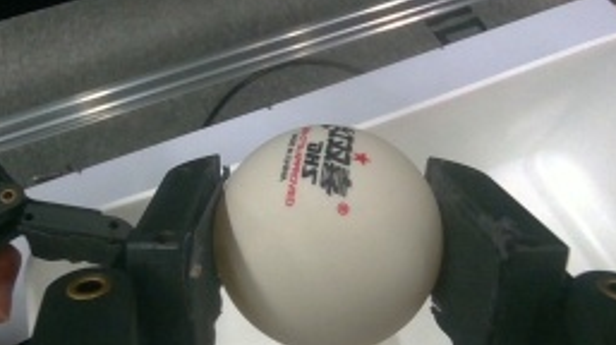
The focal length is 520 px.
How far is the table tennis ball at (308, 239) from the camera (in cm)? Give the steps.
Actual size ≈ 3.7 cm
Endpoints: (216, 239), (439, 239)
Apparent size = 439 - 216 = 223 px
Depth = focal length * actual size / apparent size = 520 * 3.7 / 223 = 8.6 cm
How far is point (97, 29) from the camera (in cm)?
134.7
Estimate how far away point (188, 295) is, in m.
0.07
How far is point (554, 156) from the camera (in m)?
0.29
